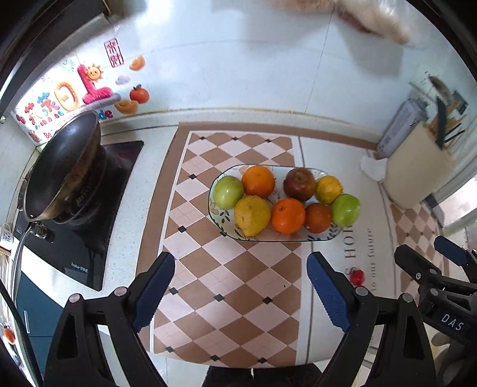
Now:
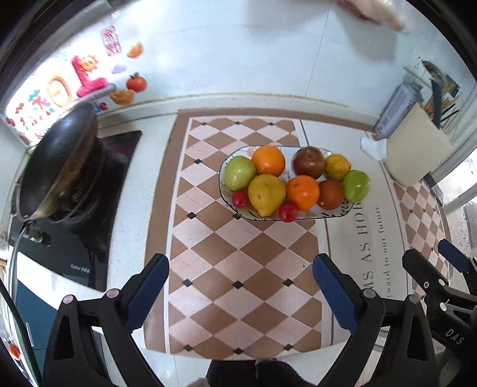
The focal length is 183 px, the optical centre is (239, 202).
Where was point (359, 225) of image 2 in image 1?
[347, 248]
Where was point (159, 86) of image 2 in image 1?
[161, 98]
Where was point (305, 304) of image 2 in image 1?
[282, 322]
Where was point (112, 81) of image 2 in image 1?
[116, 91]
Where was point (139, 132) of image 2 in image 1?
[141, 143]
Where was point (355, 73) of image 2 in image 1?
[357, 89]
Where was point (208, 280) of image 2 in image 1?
[192, 291]
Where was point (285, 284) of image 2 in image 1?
[264, 301]
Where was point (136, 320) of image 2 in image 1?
on the gripper
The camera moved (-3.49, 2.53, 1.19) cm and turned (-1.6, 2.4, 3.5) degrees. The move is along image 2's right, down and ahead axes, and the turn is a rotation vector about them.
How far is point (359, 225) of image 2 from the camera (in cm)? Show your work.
Match in image 1: (347, 248)
Lens distortion: too large to triangulate
Depth ≈ 31.9 cm
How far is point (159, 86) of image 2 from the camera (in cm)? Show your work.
Match in image 1: (161, 98)
Lens distortion: too large to triangulate
Depth ≈ 36.8 cm
